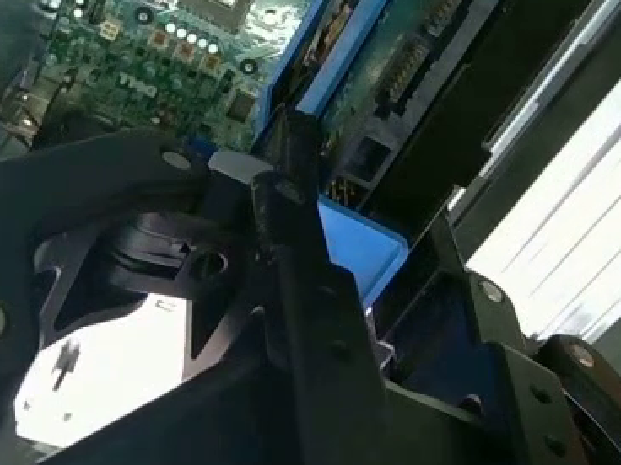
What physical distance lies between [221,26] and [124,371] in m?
0.361

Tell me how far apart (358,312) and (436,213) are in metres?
0.046

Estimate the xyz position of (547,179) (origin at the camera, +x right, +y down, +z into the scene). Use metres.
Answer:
(0.190, -0.043, 0.534)

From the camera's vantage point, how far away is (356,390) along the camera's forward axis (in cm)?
7.7

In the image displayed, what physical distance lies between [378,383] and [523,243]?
0.522 m

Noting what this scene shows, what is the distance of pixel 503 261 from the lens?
0.582 meters

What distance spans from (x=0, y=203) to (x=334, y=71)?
83mm

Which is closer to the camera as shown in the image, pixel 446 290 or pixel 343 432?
pixel 343 432

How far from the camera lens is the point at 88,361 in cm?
62.9

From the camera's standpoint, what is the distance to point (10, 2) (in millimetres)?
330

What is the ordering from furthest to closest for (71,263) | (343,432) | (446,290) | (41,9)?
(41,9)
(446,290)
(71,263)
(343,432)

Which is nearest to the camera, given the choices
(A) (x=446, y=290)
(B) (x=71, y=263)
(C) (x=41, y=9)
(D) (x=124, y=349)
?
(B) (x=71, y=263)

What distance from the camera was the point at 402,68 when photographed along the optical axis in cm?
11.7

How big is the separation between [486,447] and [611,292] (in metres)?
0.577

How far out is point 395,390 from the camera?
8.9 centimetres

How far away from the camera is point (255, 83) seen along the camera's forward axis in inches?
17.95

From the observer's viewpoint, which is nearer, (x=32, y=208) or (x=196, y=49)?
(x=32, y=208)

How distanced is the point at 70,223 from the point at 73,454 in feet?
0.112

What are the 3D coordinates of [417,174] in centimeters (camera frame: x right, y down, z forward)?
(2.0, -1.1, 12.5)

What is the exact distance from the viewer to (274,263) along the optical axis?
3.62 inches

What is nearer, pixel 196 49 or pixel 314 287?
pixel 314 287

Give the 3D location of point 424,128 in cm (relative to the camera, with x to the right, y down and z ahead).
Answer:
(2.1, -1.9, 12.1)

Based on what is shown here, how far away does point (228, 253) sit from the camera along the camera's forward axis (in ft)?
0.359
